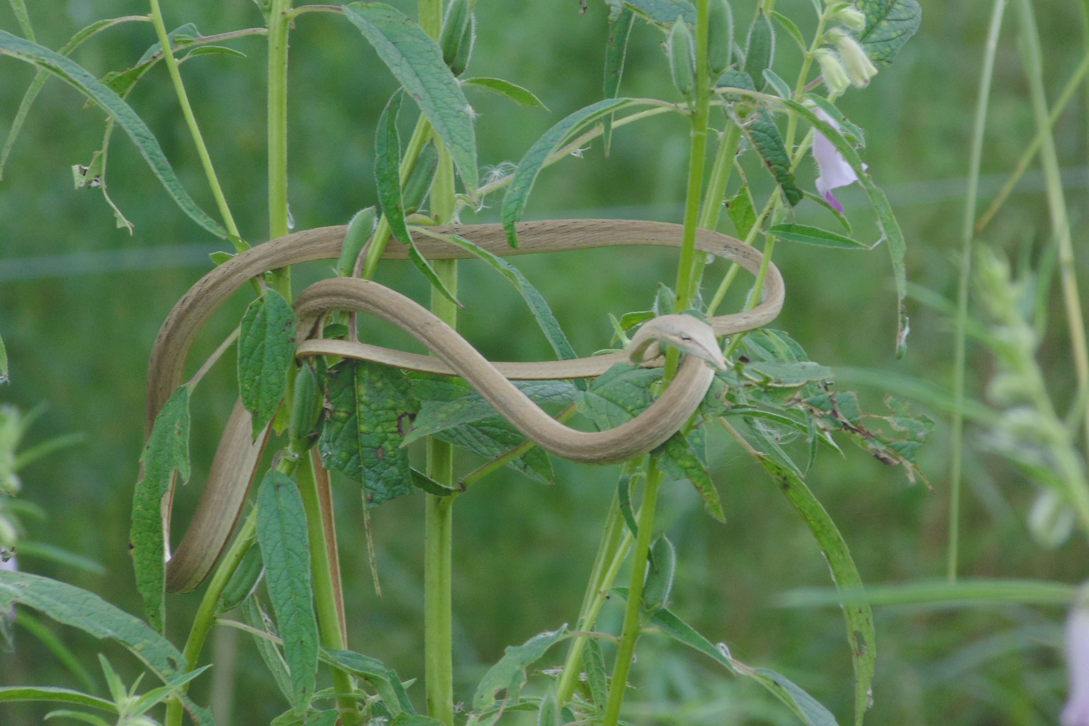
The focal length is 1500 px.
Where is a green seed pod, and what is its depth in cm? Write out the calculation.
Location: (304, 409)
Opposite edges: (299, 453), (308, 364)
Size in pixels = sqrt((308 - 299)^2 + (453 - 364)^2) = 89 px
Actual size: about 2.5 cm
Distance from the camera = focal length * actual size / size in pixels = 1500 * 2.5 / 89 = 42.1 cm
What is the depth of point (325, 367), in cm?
43.0
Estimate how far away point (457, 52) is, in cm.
41.4
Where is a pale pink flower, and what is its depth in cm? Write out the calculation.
Location: (831, 163)
Opposite edges: (820, 109), (840, 212)
Size in pixels = sqrt((840 - 820)^2 + (212 - 109)^2) = 105 px
Actual size: about 3.0 cm
Distance from the camera = focal length * actual size / size in pixels = 1500 * 3.0 / 105 = 42.9 cm
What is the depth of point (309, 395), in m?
0.421
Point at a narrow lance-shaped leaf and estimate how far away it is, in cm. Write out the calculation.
Location: (878, 207)
Opposite edges: (797, 103), (906, 351)
Size in pixels = sqrt((906 - 797)^2 + (351 - 103)^2) = 271 px
Actual size: about 7.0 cm
Distance from the camera = focal length * actual size / size in pixels = 1500 * 7.0 / 271 = 38.7 cm
